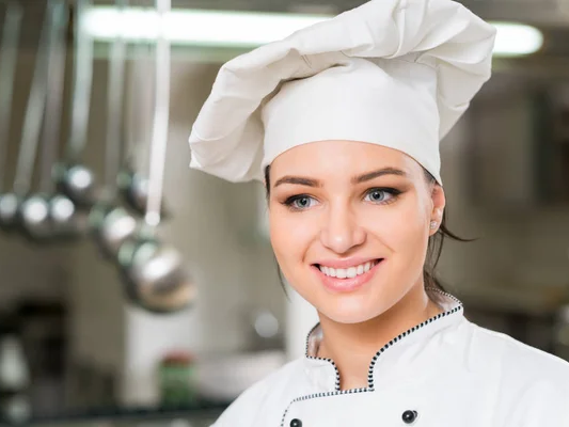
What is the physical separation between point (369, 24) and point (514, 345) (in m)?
0.43

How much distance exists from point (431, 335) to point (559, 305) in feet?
10.9

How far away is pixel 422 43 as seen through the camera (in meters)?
1.11

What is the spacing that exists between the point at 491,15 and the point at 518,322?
2.53 m

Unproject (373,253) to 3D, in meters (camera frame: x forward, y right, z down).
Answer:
(1.08, 0.10, 0.04)

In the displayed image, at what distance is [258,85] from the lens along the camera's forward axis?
1149 millimetres

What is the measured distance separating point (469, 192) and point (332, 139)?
429 cm

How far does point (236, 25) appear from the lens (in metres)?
2.37

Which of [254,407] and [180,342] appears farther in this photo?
[180,342]

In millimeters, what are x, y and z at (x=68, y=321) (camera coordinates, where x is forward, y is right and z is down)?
(4753, -1058, 532)

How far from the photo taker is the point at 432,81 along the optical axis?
1.17m

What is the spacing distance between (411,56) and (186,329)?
105 inches

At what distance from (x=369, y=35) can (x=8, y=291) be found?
14.8ft

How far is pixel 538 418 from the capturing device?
1.07 meters

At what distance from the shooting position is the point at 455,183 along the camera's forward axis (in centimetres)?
527

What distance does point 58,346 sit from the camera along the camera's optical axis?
15.4ft

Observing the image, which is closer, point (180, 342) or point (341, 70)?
point (341, 70)

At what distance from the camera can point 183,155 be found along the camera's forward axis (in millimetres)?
3709

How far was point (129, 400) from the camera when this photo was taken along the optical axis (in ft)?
10.9

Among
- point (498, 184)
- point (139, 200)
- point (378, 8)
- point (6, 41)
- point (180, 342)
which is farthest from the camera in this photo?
point (498, 184)

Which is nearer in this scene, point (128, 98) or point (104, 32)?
point (104, 32)

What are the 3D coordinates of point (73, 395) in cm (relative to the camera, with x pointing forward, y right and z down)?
(389, -85, 73)

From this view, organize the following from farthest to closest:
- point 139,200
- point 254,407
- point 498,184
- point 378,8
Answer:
point 498,184 → point 139,200 → point 254,407 → point 378,8
